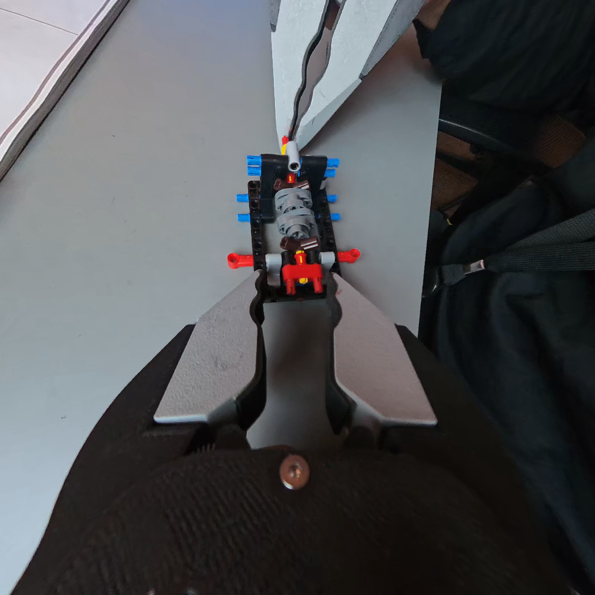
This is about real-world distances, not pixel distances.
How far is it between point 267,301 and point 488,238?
20.3cm

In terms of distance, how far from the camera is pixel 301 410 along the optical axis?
0.145 metres

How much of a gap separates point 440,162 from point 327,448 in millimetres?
1532

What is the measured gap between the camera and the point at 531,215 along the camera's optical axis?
20.0 centimetres

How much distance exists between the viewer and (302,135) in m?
0.176

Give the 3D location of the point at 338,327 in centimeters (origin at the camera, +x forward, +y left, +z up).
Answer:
(9.3, -1.5, -1.1)

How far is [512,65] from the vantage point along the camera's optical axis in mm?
244

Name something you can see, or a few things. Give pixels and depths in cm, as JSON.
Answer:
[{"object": "strap", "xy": [515, 257], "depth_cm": 17.3}, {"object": "grey table", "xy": [129, 225], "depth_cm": 15.5}, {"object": "lego assembly", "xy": [294, 222], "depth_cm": 14.6}]

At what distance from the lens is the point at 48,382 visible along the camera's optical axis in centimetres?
12.4

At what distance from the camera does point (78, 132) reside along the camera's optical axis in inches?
6.59

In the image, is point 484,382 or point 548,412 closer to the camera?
point 548,412

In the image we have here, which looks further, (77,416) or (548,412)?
(548,412)

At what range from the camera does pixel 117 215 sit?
0.156m

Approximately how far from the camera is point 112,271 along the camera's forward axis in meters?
0.146

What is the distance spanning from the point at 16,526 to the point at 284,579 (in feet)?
0.483

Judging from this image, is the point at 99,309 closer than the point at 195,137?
Yes

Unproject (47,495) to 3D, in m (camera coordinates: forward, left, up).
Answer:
(0.112, 0.112, -0.089)

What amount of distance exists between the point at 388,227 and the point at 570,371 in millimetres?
142
